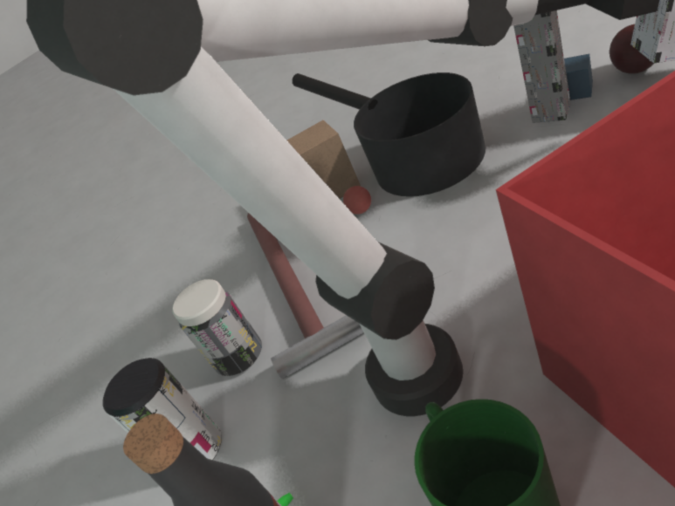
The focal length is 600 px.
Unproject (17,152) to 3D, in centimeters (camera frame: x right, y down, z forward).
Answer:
(-88.2, -27.8, 166.7)

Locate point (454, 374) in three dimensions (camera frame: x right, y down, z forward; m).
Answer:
(0.110, 0.114, 0.563)

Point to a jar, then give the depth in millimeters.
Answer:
(217, 327), 653 millimeters

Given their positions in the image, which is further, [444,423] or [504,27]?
[504,27]

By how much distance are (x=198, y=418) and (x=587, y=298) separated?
15.45 inches

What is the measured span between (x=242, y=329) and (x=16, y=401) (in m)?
0.381

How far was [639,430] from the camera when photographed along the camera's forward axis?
44.2 centimetres

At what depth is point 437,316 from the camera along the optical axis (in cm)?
65.7

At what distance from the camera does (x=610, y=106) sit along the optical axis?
820 mm

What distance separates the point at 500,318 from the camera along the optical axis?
622 mm

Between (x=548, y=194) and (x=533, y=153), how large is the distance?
39.1cm

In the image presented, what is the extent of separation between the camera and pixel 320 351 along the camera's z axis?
66.0 cm

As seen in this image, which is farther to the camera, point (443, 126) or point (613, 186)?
point (443, 126)

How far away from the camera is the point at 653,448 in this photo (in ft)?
1.439

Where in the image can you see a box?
(543, 67)

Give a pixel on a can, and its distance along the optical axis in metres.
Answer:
[161,396], 0.560 metres

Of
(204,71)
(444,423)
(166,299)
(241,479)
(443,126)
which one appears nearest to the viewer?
(204,71)

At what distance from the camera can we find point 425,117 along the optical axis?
0.928m

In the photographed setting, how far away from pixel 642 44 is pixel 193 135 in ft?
2.067

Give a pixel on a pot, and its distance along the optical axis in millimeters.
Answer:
(411, 115), 926 millimeters

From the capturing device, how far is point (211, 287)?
0.665m
